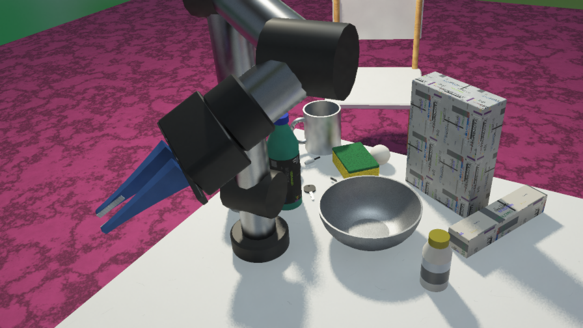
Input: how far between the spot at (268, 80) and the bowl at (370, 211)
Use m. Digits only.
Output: 0.502
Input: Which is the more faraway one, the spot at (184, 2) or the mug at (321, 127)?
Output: mug at (321, 127)
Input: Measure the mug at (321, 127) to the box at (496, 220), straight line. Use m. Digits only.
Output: 0.406
